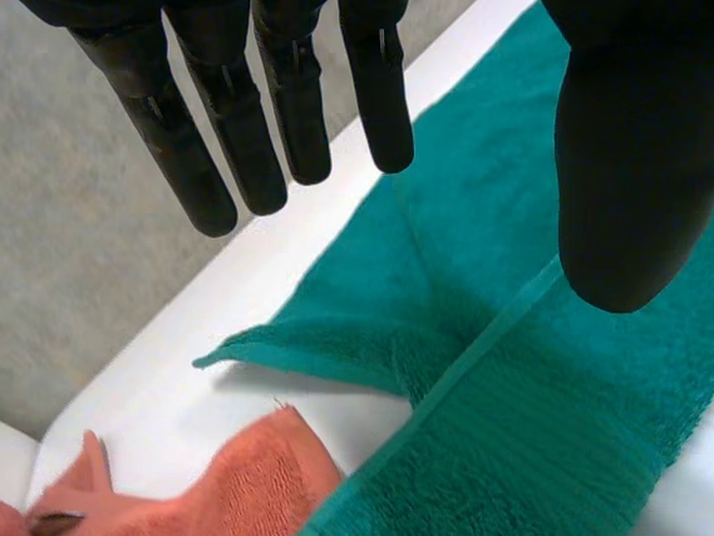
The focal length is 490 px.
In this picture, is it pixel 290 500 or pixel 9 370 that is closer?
pixel 290 500

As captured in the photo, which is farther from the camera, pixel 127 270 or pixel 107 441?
pixel 127 270

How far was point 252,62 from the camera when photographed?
628 millimetres

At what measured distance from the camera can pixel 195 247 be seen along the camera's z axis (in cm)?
65.2

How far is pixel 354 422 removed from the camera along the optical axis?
0.262 meters

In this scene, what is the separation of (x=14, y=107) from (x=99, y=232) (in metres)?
0.156

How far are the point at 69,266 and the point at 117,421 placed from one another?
0.727ft

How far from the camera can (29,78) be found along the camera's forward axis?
53.8 centimetres

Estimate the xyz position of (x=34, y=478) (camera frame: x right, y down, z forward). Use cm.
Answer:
(-34.1, 22.3, 52.1)

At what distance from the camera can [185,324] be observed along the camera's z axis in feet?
1.796

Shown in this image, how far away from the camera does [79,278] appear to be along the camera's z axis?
23.72 inches

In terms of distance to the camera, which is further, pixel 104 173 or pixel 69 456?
pixel 104 173

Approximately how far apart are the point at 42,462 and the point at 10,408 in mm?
102

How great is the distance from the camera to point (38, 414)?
0.613 m

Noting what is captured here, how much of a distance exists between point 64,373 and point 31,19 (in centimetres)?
40.4

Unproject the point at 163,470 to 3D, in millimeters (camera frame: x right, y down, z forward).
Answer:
(-138, 145, 351)

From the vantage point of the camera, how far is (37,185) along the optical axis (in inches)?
22.16
